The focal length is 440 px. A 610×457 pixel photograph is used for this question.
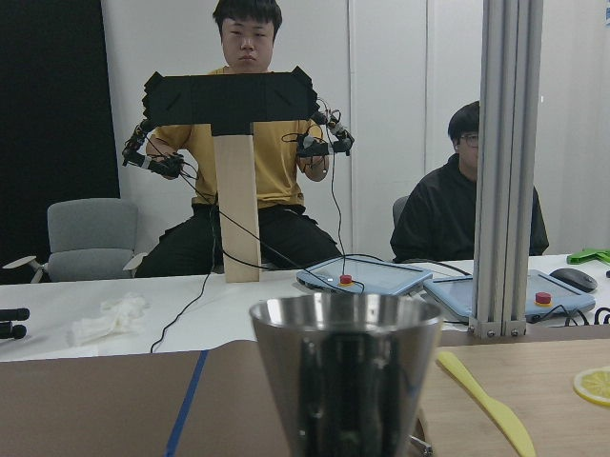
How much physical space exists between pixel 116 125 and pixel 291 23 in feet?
3.440

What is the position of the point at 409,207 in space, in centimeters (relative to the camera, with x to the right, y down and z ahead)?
(38.5, -8.9, 164.4)

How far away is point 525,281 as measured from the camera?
1.897 ft

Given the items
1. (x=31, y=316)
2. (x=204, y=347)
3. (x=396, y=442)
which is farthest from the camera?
(x=31, y=316)

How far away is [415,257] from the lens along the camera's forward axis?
5.379 ft

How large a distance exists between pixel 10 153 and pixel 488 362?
243.4cm

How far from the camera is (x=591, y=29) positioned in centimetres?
239.1

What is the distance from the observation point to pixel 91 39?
2158mm

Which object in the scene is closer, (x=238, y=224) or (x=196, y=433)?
(x=196, y=433)

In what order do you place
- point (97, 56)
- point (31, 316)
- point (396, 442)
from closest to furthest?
point (396, 442) → point (31, 316) → point (97, 56)

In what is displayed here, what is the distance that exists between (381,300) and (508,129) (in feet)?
1.108

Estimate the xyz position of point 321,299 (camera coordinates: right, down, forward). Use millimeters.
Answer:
(12, 51, 327)

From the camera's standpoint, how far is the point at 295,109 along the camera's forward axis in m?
1.128

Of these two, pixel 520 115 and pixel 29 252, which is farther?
pixel 29 252

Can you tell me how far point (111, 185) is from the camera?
2.271 m

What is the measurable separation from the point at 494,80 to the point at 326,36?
1.996 meters

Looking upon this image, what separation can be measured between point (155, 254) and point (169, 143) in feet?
1.458

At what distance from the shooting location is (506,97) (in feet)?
1.737

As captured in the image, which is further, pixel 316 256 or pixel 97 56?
pixel 97 56

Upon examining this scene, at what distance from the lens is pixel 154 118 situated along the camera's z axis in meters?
1.120

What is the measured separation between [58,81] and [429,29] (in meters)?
1.917

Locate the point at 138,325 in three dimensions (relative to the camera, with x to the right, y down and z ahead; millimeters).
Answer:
(-358, 203, 951)

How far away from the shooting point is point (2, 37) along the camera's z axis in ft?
6.910
